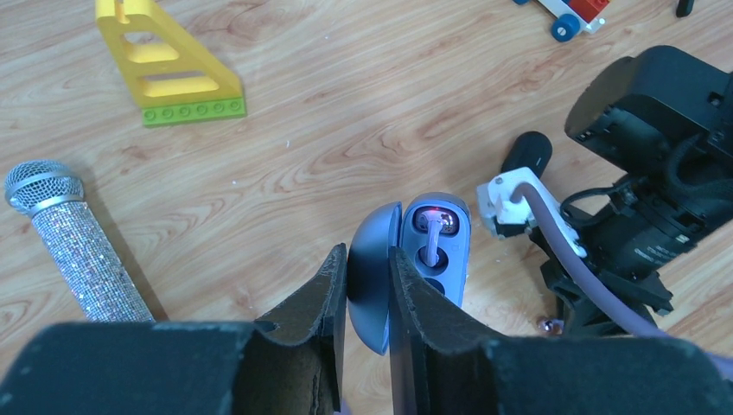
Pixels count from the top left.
The hand is nearer to either the glittery microphone at pixel column 44, row 192 or the blue charging case at pixel column 385, row 231, and that one is the blue charging case.
